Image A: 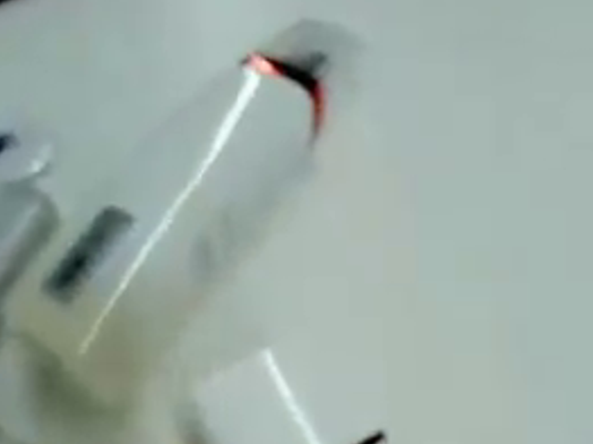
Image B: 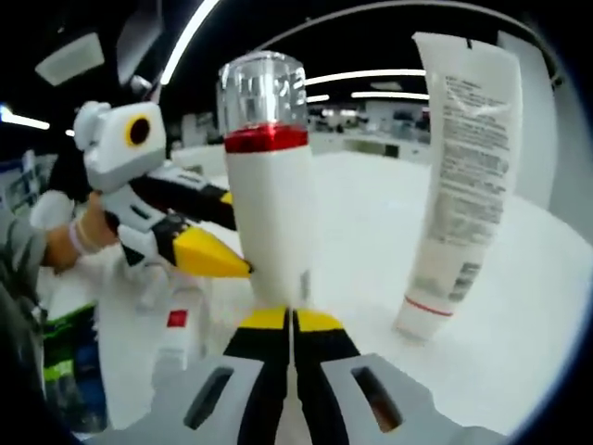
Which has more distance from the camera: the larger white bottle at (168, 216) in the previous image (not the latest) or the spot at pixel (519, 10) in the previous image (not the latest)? The spot at pixel (519, 10) in the previous image (not the latest) is the farther one.
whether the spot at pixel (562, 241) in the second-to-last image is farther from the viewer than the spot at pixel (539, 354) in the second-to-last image Yes.
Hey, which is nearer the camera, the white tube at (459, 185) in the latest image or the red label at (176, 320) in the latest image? the white tube
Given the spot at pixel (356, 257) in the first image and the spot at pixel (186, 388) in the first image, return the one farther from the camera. That would be the spot at pixel (356, 257) in the first image.
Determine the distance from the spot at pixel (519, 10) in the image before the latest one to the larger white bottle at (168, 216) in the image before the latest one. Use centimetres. Around 32.7 centimetres.
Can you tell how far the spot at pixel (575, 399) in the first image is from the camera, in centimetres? 13.9 centimetres or so.
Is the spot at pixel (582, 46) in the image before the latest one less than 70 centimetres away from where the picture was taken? Yes.
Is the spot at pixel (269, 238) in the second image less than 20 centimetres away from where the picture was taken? Yes.
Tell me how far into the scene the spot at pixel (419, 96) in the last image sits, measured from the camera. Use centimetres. The spot at pixel (419, 96) in the last image sits about 329.2 centimetres away.
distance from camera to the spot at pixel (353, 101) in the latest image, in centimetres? It's roughly 407.9 centimetres from the lens.
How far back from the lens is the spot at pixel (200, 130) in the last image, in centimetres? Its depth is about 402.9 centimetres.
